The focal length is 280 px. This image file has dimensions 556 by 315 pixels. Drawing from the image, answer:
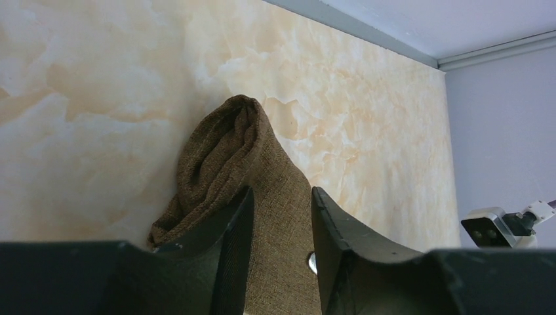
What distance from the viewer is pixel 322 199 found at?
4.89 inches

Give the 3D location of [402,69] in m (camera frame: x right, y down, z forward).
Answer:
(0.179, -0.131, 0.419)

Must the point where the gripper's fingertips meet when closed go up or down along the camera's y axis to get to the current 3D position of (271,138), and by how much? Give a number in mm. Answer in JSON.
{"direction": "up", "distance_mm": 30}

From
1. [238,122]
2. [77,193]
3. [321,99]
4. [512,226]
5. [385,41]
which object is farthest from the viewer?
[385,41]

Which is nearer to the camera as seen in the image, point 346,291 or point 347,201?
point 346,291

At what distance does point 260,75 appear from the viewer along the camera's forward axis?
0.601 feet

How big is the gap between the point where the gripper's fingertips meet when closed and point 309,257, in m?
0.050

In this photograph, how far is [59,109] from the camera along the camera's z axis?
0.331 ft

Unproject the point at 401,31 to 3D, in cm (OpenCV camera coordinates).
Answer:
(18.3, -19.5, 43.4)

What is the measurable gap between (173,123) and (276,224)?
0.075m

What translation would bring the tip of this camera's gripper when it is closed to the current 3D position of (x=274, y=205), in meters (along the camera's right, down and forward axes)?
(-0.005, 0.007, 0.006)

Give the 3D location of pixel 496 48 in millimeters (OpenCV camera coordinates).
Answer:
(488, -249, 641)

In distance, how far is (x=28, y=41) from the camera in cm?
9.6

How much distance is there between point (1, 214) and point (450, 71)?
84.7cm

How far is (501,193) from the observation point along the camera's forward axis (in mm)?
694

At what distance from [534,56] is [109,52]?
82.0 centimetres

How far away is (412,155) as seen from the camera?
0.431 m

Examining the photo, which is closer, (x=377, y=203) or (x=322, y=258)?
(x=322, y=258)

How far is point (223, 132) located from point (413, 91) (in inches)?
15.89

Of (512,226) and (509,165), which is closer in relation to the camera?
(512,226)

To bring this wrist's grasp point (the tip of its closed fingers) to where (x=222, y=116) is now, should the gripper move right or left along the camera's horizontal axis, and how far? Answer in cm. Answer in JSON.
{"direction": "left", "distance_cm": 3.0}

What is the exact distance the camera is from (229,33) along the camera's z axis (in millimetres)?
165

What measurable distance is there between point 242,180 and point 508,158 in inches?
30.61

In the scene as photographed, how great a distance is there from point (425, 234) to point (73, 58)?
503mm

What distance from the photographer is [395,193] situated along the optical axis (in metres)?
0.363

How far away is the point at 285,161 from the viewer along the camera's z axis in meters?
0.161

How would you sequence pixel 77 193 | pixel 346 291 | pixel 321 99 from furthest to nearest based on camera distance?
pixel 321 99
pixel 77 193
pixel 346 291
